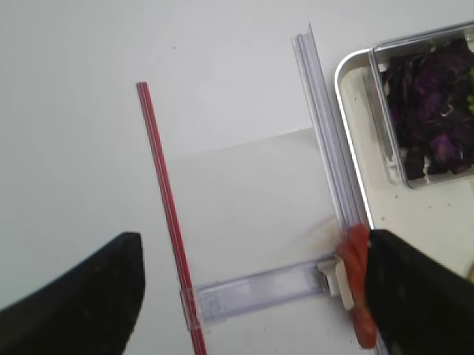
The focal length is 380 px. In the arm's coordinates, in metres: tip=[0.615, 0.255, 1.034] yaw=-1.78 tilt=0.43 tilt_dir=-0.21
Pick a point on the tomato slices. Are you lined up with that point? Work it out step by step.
Tomato slices: pixel (357, 274)
Spot straight below the gripper: (251, 213)
Offset right in the image ~ 0.085 m
Offset up in the image ~ -0.046 m
Image right, in the arm's axes = (cos(yaw), sin(yaw)) = (cos(-1.78), sin(-1.78)) = (-0.208, -0.978)
Image up, in the arm's axes = (-sin(yaw), cos(yaw)) = (0.978, -0.208)
Move = offset right * image right + offset up * image up = 0.085 * (-0.208, -0.978) + (-0.046) * (0.978, -0.208) = (-0.063, -0.074) m
Goal = tip + move = (0.615, 0.255) + (-0.063, -0.074) = (0.552, 0.181) m
Distance to move = sqrt((-0.063)**2 + (-0.074)**2) = 0.097 m
Lined up (within 0.02 m)? 0.097 >= 0.02, so no
